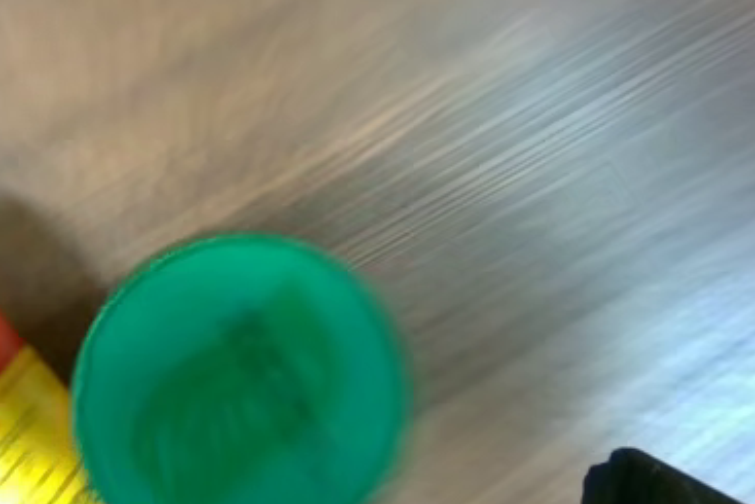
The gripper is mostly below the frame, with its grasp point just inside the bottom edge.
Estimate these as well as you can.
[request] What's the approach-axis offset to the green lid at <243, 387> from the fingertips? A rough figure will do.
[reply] approximately 4 cm
